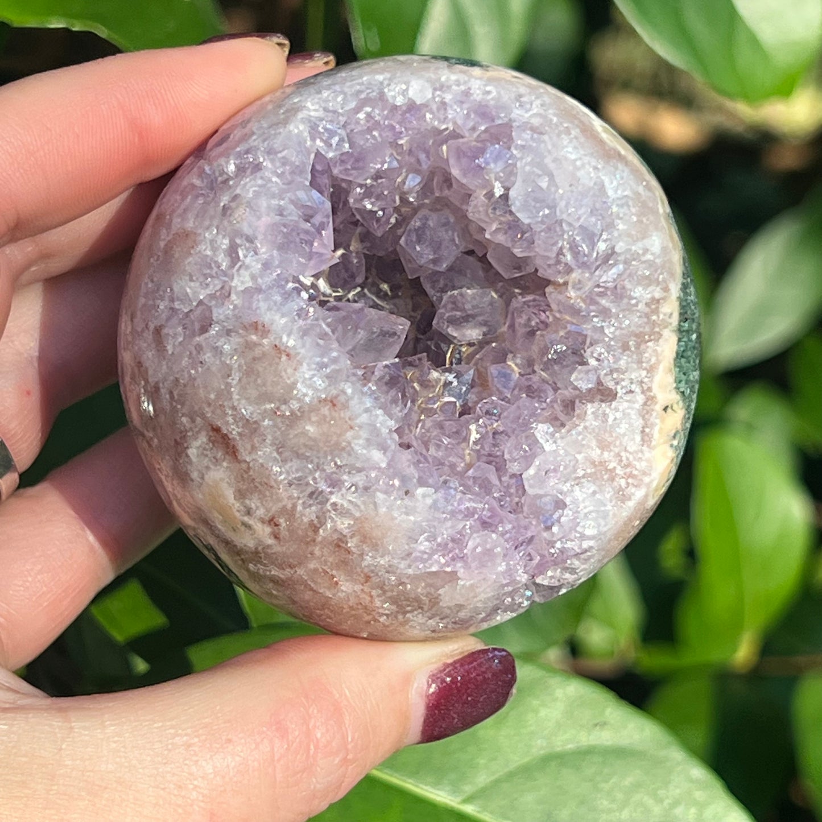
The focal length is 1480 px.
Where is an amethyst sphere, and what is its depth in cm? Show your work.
Position in the image: (412, 345)
Edge pixels: (243, 583), (580, 106)
Span in the image = √((580 - 243)² + (583 - 106)²) = 584 px
True span ≈ 7.7 cm
Depth = focal length × true span / span in the image = 1480 × 7.7 / 584 = 19.5 cm
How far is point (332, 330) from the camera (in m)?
0.190
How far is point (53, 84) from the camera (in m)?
0.222
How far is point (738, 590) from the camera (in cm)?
30.7
